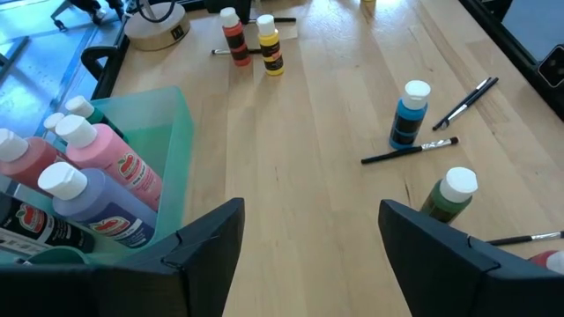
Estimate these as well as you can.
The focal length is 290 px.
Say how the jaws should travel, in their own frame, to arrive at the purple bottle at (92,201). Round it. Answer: left: 0.18 m, down: 0.07 m, forward: 0.13 m
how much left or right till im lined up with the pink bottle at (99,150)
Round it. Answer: left: 0.20 m
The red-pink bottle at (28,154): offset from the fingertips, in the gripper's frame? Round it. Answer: left: 0.28 m, down: 0.04 m, forward: 0.18 m
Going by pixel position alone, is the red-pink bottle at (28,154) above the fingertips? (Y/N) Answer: Y
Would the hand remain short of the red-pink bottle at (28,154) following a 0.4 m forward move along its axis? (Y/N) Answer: N
